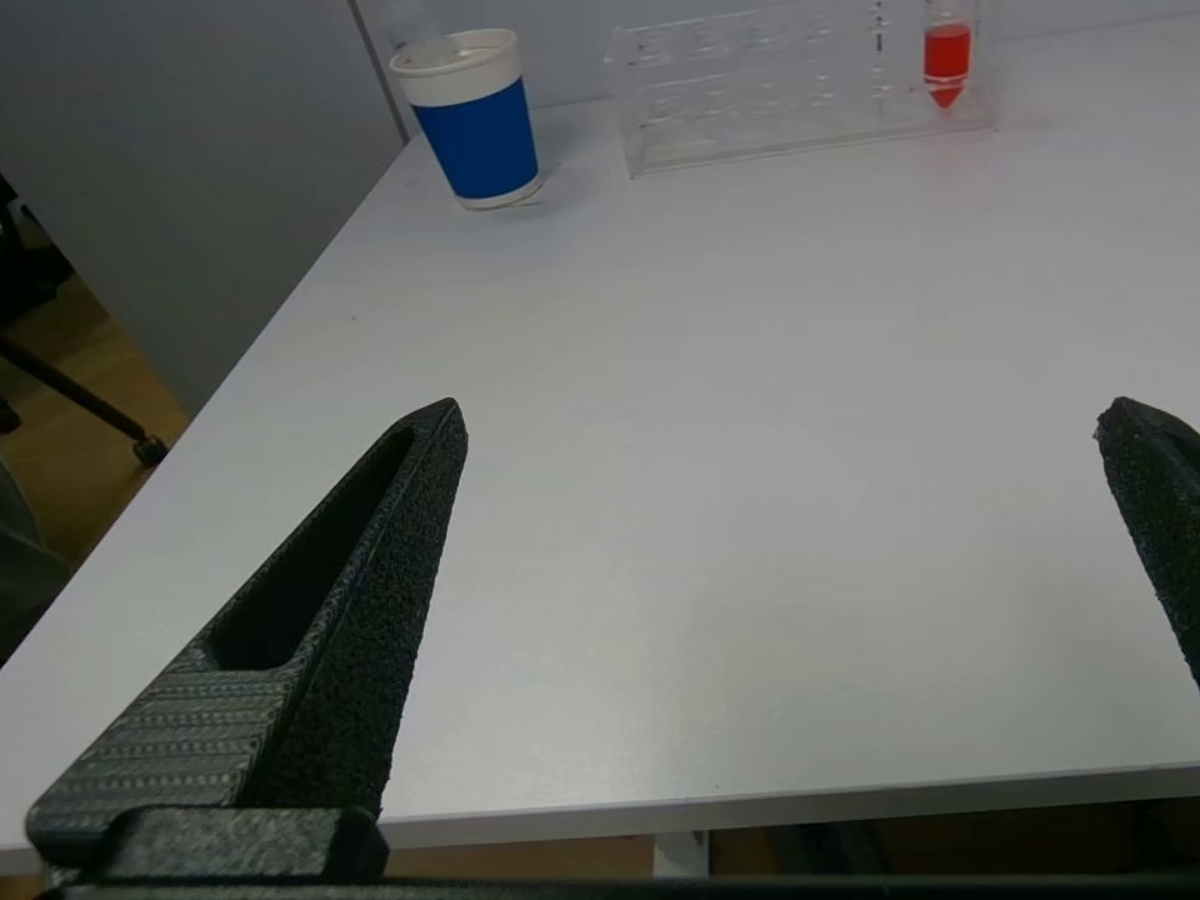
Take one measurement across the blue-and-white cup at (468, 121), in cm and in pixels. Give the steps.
Physical span ~ 6.5 cm
Edge pixels: (424, 130), (528, 110)
Span in pixels = sqrt((528 - 424)**2 + (130 - 110)**2) = 106 px
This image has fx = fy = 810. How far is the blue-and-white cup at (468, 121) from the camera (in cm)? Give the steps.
Distance from the camera = focal length * physical span / span in pixels = 810 * 6.5 / 106 = 49.7 cm
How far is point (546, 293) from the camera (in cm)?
43.3
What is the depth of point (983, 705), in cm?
22.3
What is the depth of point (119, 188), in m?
0.792
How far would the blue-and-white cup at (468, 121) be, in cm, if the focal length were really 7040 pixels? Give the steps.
Distance from the camera = focal length * physical span / span in pixels = 7040 * 6.5 / 106 = 431.7 cm
